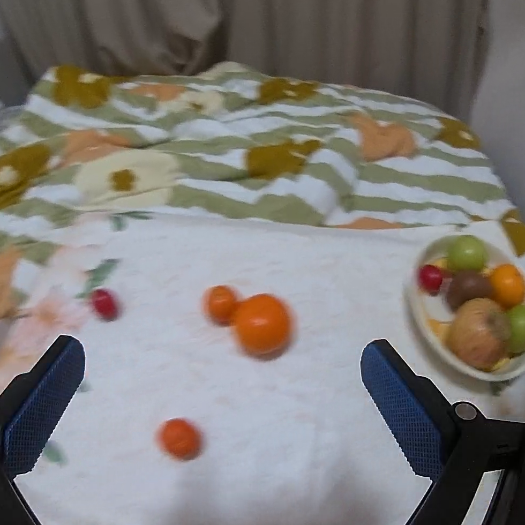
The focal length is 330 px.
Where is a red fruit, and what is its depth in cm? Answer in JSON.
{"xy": [104, 304], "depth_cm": 33.2}
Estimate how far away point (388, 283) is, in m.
0.35
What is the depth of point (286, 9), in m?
1.06
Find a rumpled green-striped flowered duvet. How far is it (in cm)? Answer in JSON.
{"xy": [204, 159], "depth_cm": 81.1}
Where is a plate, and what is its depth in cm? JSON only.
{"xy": [422, 261], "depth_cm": 33.4}
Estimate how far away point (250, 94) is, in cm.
104.9
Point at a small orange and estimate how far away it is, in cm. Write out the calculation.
Position in the image: (219, 304)
Endpoints: (211, 321), (227, 285)
Size in the image = sqrt((227 - 211)**2 + (321 - 285)**2) = 39 px
Real size ~ 3.9 cm
Depth = focal length * real size / size in the image = 330 * 3.9 / 39 = 33.0 cm
